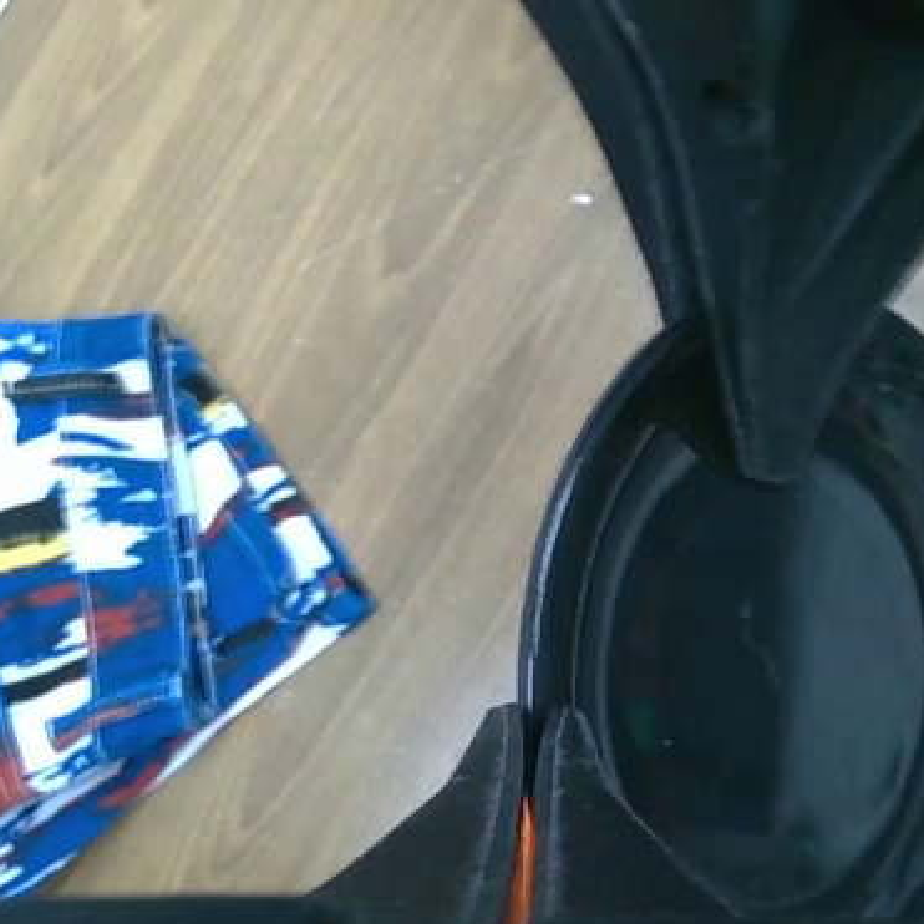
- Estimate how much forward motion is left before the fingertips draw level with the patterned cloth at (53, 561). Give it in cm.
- 18.6 cm
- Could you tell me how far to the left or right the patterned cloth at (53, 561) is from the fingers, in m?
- left by 0.208 m
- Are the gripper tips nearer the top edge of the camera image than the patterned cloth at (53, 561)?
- no
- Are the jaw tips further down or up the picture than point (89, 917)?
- up
